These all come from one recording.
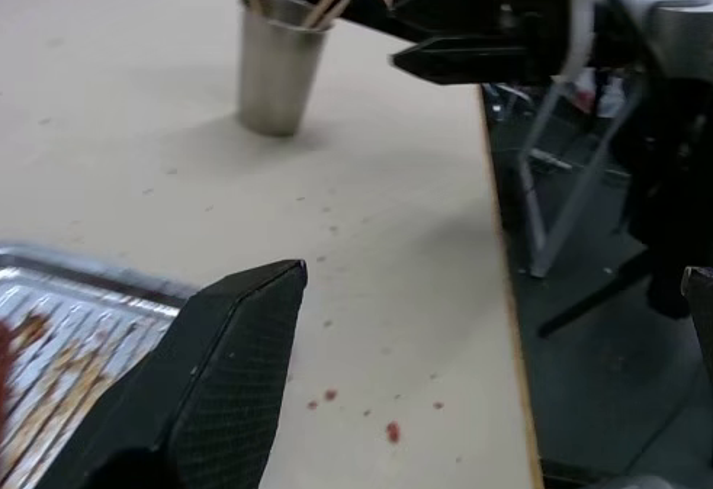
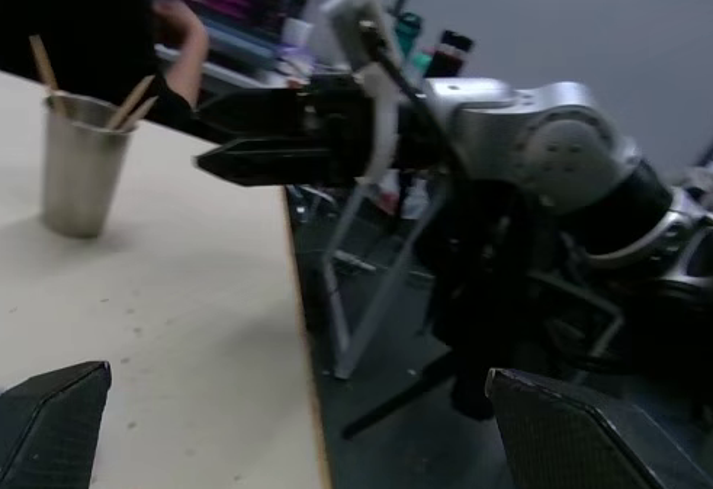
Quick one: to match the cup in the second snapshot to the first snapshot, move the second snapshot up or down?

Up

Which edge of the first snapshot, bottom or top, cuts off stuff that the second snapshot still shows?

Top

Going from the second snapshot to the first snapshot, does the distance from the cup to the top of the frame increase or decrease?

Decrease

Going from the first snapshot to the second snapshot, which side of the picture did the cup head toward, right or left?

Left

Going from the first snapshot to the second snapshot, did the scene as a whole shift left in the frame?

Yes

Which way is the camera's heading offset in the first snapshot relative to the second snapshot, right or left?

Left

